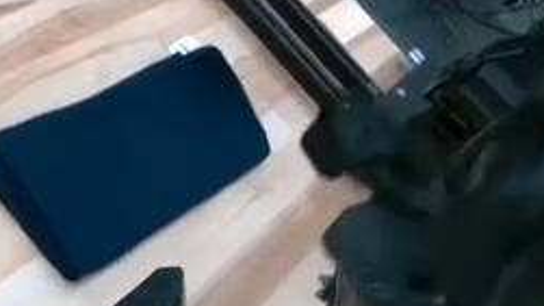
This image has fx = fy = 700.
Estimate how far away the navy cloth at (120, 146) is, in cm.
55.2
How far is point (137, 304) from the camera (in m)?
0.089
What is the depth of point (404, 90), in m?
0.748
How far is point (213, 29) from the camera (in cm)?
69.6
